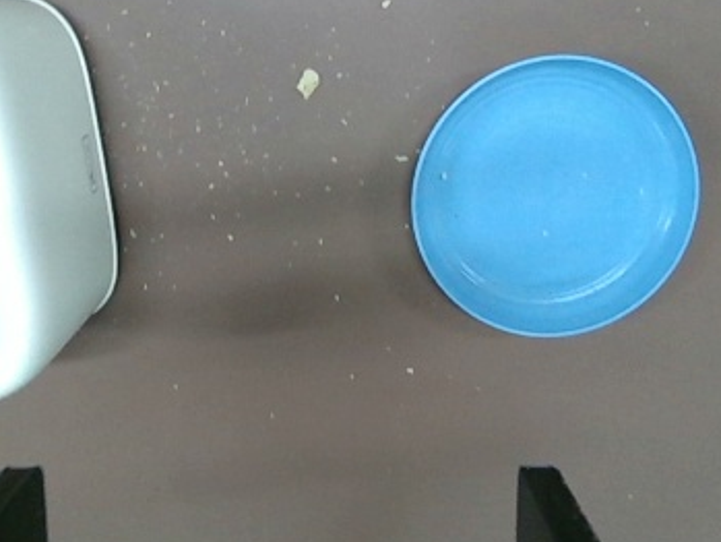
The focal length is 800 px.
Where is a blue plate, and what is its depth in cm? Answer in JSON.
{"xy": [556, 191], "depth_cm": 56.6}
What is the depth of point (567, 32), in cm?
54.8
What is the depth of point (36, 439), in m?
0.610
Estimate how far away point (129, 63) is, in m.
0.550
